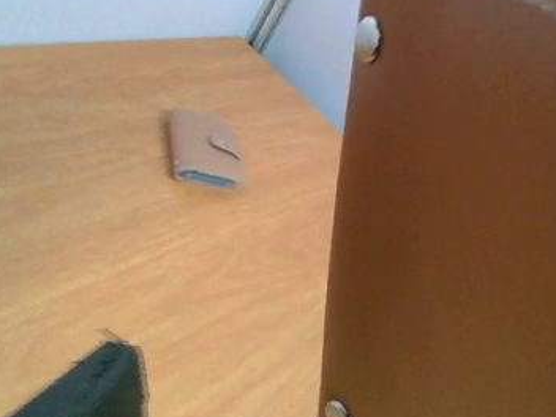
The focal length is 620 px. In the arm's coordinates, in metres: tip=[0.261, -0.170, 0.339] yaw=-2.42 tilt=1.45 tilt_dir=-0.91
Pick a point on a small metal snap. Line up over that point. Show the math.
Small metal snap: pixel (367, 32)
Spot straight below the gripper: (294, 377)
Gap right in the picture ≈ -0.013 m, after correcting for the viewing angle (in raw pixels, the point is right of the landing spot)
Gap up in the picture ≈ 0.023 m
Picture right, in the arm's axes = (cos(yaw), sin(yaw)) = (cos(-2.42), sin(-2.42)) = (-0.751, -0.661)
Picture up, in the arm's axes = (-sin(yaw), cos(yaw)) = (0.661, -0.751)
Move = gap right × picture right + gap up × picture up = -0.013 × (-0.751, -0.661) + 0.023 × (0.661, -0.751) = (0.025, -0.009) m
Target = tip + move = (0.261, -0.170) + (0.025, -0.009) = (0.286, -0.179) m
Distance to move = √(0.025² + (-0.009)²) = 0.027 m
Lined up before the move (within 0.02 m)? 0.027 ≥ 0.02, so no
